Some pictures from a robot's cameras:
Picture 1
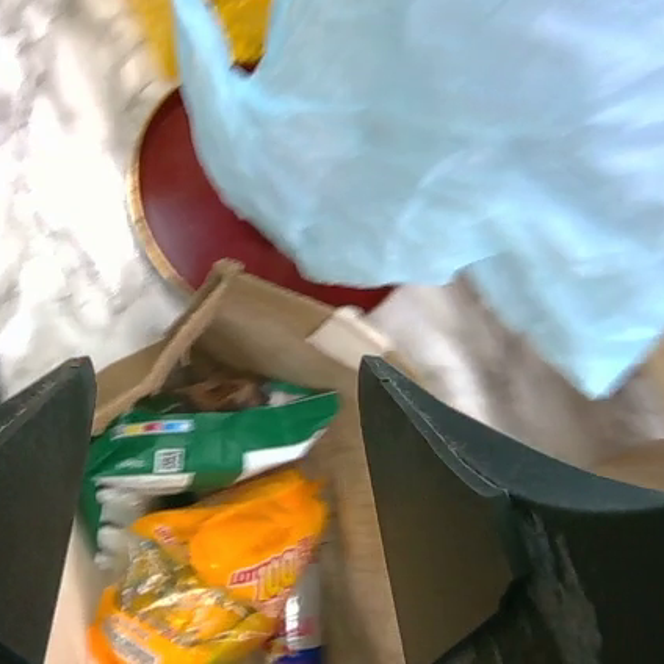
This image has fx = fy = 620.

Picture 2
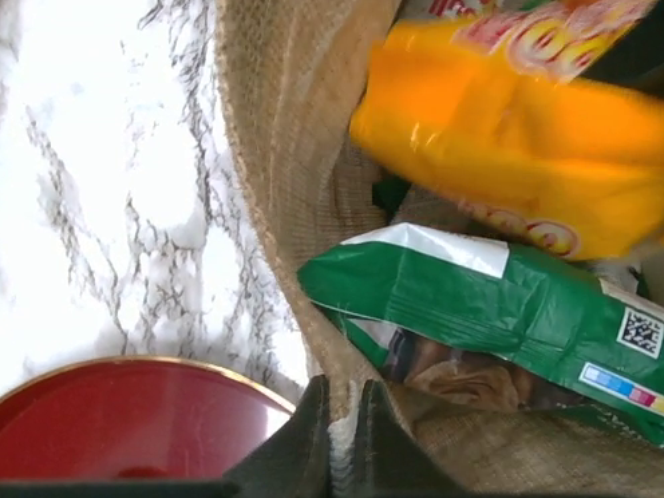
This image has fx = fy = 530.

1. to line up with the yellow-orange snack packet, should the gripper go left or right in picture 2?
Right.
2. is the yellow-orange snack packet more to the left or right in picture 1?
Left.
